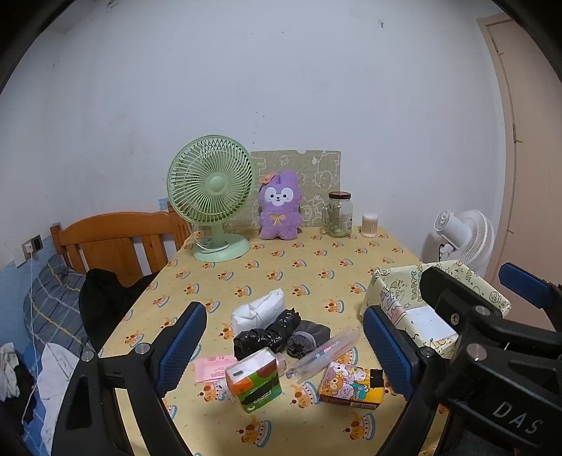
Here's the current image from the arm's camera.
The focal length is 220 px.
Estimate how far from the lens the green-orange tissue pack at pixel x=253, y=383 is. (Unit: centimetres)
18.1 centimetres
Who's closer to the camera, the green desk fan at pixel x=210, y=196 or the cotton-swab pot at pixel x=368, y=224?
the green desk fan
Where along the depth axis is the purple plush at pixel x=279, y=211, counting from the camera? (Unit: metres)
0.657 metres
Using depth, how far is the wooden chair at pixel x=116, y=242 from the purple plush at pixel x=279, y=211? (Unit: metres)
0.726 metres
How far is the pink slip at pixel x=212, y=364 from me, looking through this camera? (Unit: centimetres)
25.2 centimetres
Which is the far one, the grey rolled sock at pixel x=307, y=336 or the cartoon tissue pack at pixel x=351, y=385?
the grey rolled sock
